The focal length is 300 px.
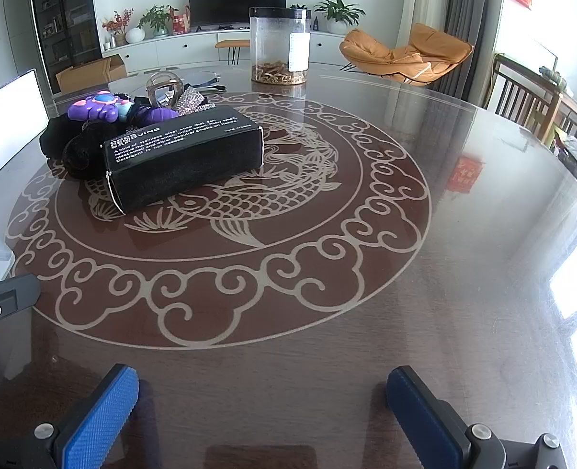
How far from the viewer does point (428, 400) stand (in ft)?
0.256

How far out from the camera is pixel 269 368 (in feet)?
0.369

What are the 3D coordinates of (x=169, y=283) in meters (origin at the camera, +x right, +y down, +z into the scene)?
(-0.060, 0.024, 0.139)

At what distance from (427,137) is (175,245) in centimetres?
29.4

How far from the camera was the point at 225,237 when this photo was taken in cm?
16.3

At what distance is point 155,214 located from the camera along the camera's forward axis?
0.175 meters

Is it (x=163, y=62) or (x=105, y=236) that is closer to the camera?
(x=105, y=236)

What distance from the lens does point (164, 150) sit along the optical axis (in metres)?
0.167

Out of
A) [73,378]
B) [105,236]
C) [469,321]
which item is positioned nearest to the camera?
[73,378]

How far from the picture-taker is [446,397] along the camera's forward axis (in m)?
0.105

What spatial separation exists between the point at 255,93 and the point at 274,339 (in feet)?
1.079

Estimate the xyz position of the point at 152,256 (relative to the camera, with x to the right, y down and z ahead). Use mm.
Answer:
(-75, 10, 151)

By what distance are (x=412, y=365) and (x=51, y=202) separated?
0.277 m

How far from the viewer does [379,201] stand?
0.654 feet

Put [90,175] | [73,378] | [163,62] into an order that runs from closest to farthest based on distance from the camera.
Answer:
[73,378] → [90,175] → [163,62]

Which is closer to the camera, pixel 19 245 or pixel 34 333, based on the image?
pixel 34 333

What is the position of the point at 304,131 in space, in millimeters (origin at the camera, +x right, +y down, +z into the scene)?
(16, -99, 270)

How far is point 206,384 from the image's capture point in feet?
0.344

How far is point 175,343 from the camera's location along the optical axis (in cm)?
11.6

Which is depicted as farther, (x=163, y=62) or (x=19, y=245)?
(x=163, y=62)

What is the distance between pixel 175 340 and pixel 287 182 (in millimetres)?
131

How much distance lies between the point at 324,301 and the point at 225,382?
0.196 feet

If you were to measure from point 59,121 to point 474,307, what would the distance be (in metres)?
0.384
